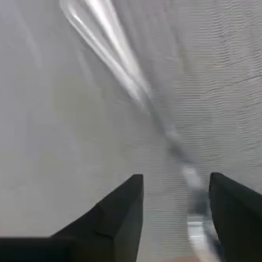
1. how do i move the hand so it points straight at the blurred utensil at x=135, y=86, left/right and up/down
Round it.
left by 2 cm, up by 4 cm
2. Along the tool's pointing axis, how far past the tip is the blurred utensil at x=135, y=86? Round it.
about 3 cm
